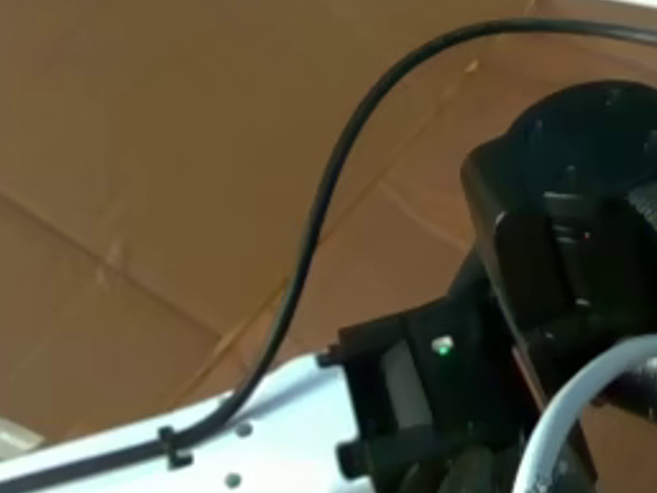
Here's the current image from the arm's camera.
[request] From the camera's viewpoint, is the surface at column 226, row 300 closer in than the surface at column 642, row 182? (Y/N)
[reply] N
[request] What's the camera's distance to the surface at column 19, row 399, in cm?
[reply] 99.8 cm
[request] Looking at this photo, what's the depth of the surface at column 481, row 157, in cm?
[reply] 25.8 cm
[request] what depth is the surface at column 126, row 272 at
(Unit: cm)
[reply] 98.6 cm
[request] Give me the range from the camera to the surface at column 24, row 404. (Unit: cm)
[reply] 100.1 cm
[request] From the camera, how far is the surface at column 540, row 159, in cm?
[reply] 24.7 cm
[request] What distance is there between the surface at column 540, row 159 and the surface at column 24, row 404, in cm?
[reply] 87.3 cm
